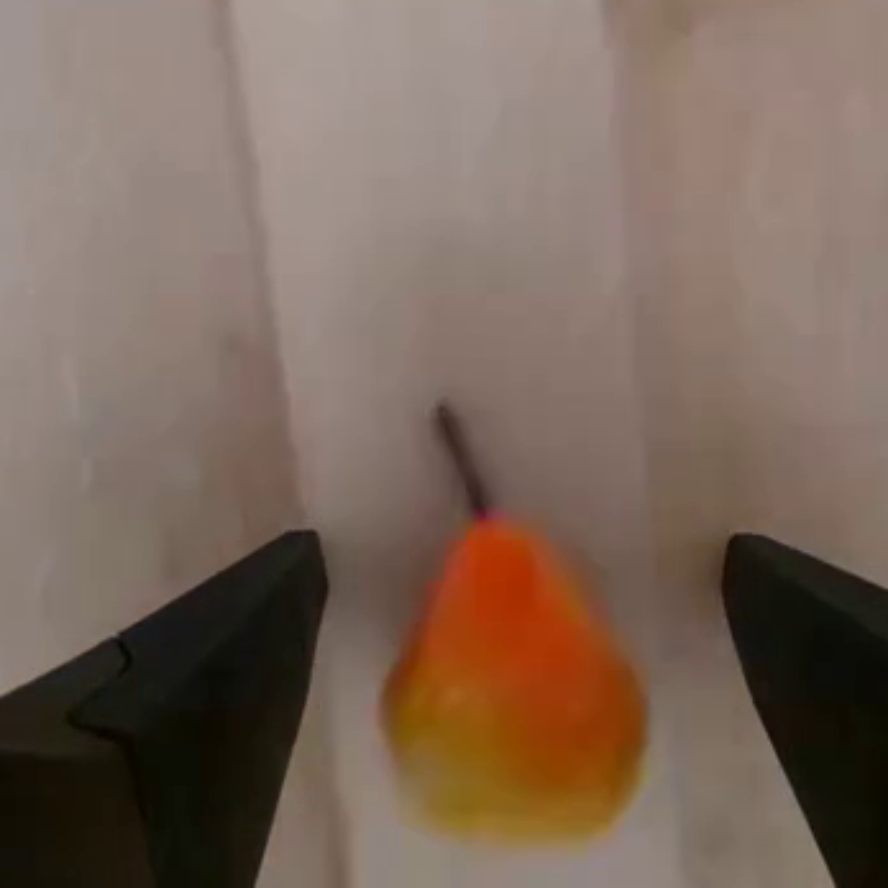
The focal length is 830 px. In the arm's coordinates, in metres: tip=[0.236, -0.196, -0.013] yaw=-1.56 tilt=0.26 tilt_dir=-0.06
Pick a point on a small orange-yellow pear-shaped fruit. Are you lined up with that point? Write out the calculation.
Small orange-yellow pear-shaped fruit: at (510, 697)
Spot straight below the gripper: (528, 580)
Gap right in the image: about -0.004 m
Gap up in the image: about -0.009 m
Image right, in the arm's axes = (cos(yaw), sin(yaw)) = (cos(-1.56), sin(-1.56)) = (0.011, -1.000)
Image up, in the arm's axes = (-sin(yaw), cos(yaw)) = (1.000, 0.011)
Move = gap right * image right + gap up * image up = -0.004 * (0.011, -1.000) + (-0.009) * (1.000, 0.011) = (-0.009, 0.004) m
Goal = tip + move = (0.236, -0.196) + (-0.009, 0.004) = (0.227, -0.192) m
Length of the move = sqrt((-0.009)^2 + 0.004^2) = 0.010 m
Lined up (within 0.02 m)? 0.010 < 0.02, so yes
